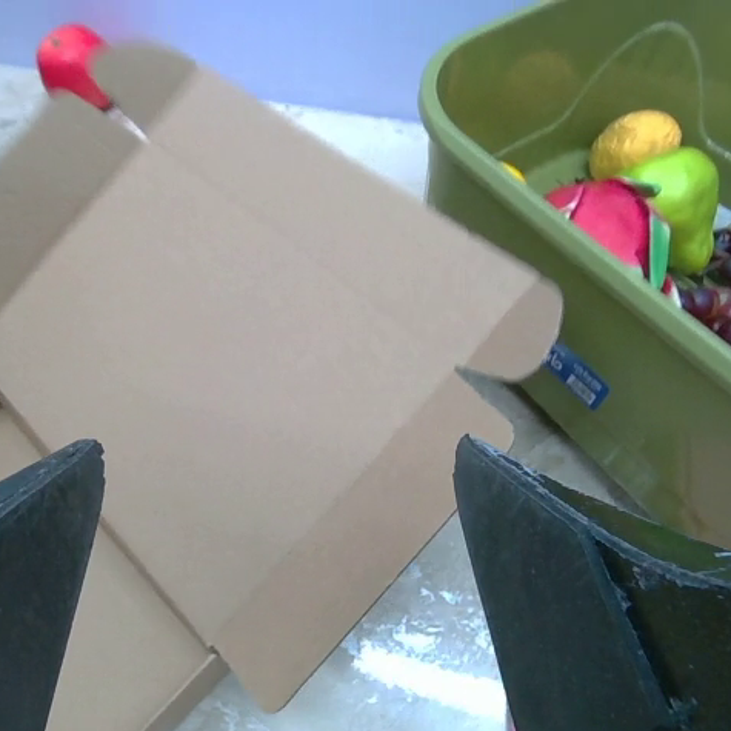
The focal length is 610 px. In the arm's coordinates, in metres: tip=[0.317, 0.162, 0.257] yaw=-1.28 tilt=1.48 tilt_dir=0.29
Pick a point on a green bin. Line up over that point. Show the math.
Green bin: at (524, 91)
Going straight down, the gripper lands at: (302, 609)
Gap right in the picture ≈ 0.167 m
Gap up in the picture ≈ 0.339 m
Picture right, in the arm's axes = (cos(yaw), sin(yaw)) = (cos(-1.28), sin(-1.28)) = (0.287, -0.958)
Picture up, in the arm's axes = (-sin(yaw), cos(yaw)) = (0.958, 0.287)
Move = gap right * picture right + gap up * picture up = 0.167 * (0.287, -0.958) + 0.339 * (0.958, 0.287) = (0.373, -0.063) m
Goal = tip + move = (0.317, 0.162) + (0.373, -0.063) = (0.690, 0.099) m
Distance to move = sqrt(0.373^2 + (-0.063)^2) = 0.378 m
Lined up before moving (within 0.02 m)? 0.378 >= 0.02, so no
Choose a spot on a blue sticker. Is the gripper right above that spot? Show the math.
Blue sticker: at (582, 380)
Going straight down, the gripper lands at: (302, 609)
Gap right in the picture ≈ 0.158 m
Gap up in the picture ≈ 0.118 m
Picture right, in the arm's axes = (cos(yaw), sin(yaw)) = (cos(-1.28), sin(-1.28)) = (0.287, -0.958)
Picture up, in the arm's axes = (-sin(yaw), cos(yaw)) = (0.958, 0.287)
Move = gap right * picture right + gap up * picture up = 0.158 * (0.287, -0.958) + 0.118 * (0.958, 0.287) = (0.158, -0.117) m
Goal = tip + move = (0.317, 0.162) + (0.158, -0.117) = (0.475, 0.045) m
Distance to move = sqrt(0.158^2 + (-0.117)^2) = 0.197 m
Lined up (within 0.02 m)? 0.197 >= 0.02, so no
